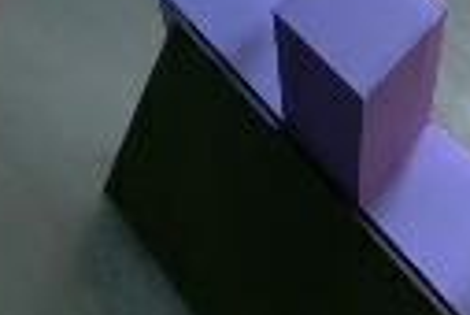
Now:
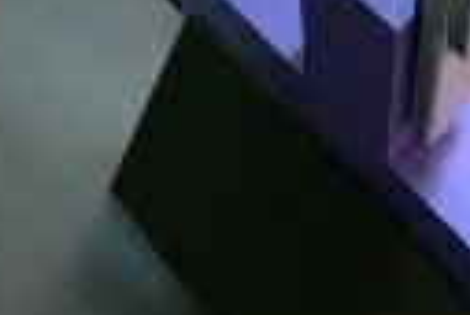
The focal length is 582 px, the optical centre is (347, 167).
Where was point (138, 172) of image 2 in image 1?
[130, 173]
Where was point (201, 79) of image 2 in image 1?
[187, 84]
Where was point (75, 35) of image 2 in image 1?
[83, 36]
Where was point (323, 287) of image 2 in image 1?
[299, 285]
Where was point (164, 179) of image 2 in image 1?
[154, 180]
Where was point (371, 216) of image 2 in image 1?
[344, 217]
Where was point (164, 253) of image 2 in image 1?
[154, 251]
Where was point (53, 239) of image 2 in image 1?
[43, 240]
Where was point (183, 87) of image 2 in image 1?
[170, 91]
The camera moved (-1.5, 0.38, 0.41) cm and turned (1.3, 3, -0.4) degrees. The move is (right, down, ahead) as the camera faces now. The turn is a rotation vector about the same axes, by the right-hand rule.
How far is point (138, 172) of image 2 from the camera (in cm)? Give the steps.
Match in image 1: (130, 173)
Lens distortion: small
Without the rotation = (130, 173) rotated by (-1.3, -3, 0.4) degrees = (94, 185)
Disparity in x = 94 - 138 = -44 px
Pixels from centre = 94 - 347 = -253 px
Depth = (focal length × move right - pixels from centre × move ahead) / disparity = (582 × (-1.5) - (-253) × 0.41) / (-44) = (-873 - (-103.73)) / (-44) = -769.27 / (-44) = 17.5 cm
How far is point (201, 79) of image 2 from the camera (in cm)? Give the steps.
Match in image 1: (187, 84)
Lens distortion: small, but non-square pixels can throw off triangulation
Estimated depth ≈ 16.8 cm
